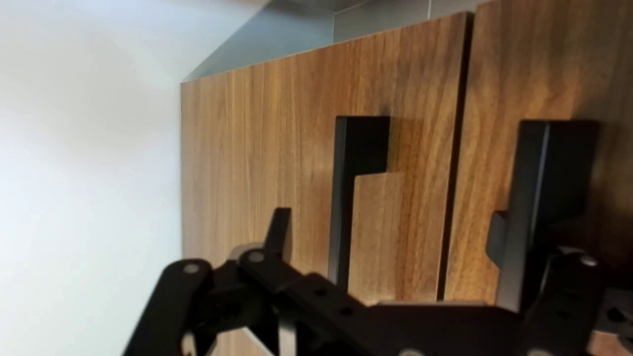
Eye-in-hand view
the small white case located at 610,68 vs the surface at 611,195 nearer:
can't see any small white case
long black handle pixel:
528,198
door (x, y):
499,84
